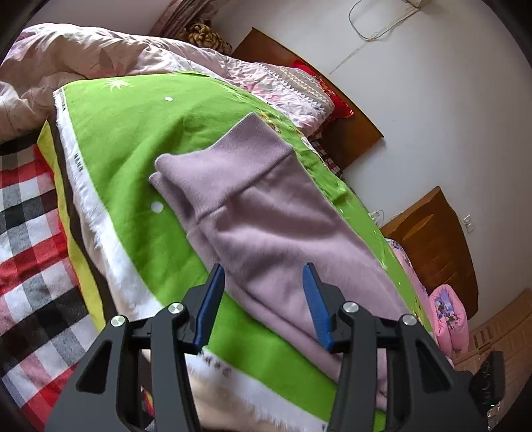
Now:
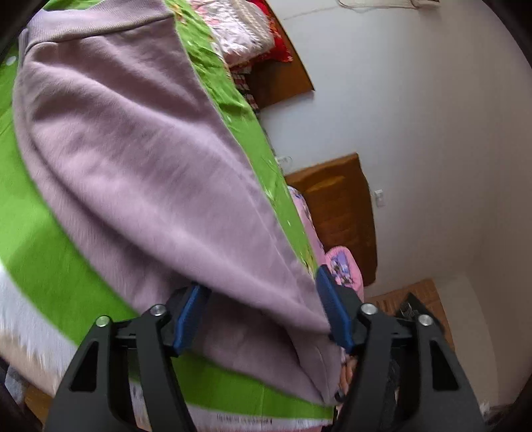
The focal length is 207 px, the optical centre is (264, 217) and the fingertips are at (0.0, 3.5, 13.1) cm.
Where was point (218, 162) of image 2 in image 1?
[360, 266]
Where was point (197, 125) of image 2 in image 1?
[336, 238]
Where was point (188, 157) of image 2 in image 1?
[347, 272]
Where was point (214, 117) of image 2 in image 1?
[344, 226]
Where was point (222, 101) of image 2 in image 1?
[333, 198]
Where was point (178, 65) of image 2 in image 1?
[313, 195]
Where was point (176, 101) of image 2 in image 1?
[321, 226]
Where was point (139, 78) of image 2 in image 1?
[296, 219]
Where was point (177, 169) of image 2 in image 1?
[345, 284]
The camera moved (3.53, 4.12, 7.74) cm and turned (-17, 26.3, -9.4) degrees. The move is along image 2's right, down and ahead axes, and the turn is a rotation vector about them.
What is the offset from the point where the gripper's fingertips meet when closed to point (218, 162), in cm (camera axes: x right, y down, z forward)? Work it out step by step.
In image 1: (360, 266)
Lens distortion: too large to triangulate
Depth ≈ 15.6 cm
Right of the camera ≈ -3.6 cm
Down from the camera ≈ -4.3 cm
From the fingertips = (right, down, depth) − fingertips = (-3.6, -4.3, 15.6) − (0.0, 3.5, 13.1) = (-3.6, -7.8, 2.5) cm
Between the fingers? no
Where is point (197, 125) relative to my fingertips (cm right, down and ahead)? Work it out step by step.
In image 1: (336, 238)
Lens distortion: too large to triangulate
Depth ≈ 16.2 cm
Right of the camera ≈ -5.9 cm
Down from the camera ≈ -8.2 cm
From the fingertips = (right, down, depth) − fingertips = (-5.9, -8.2, 16.2) − (0.0, 3.5, 13.1) = (-5.9, -11.7, 3.1) cm
Between the fingers? no
